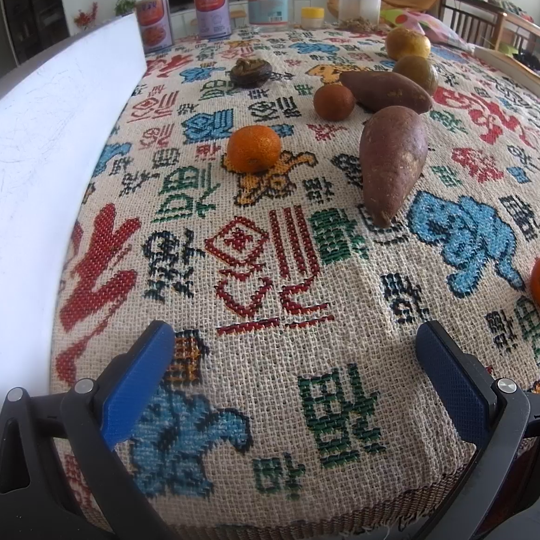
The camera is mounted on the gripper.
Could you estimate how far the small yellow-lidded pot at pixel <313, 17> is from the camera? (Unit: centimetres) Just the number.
43.4

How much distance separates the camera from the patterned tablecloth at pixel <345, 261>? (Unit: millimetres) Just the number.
131

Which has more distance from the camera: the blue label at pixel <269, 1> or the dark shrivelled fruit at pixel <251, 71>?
blue label

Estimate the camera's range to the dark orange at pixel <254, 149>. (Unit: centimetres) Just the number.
15.9

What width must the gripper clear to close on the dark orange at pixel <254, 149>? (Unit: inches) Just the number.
1.3

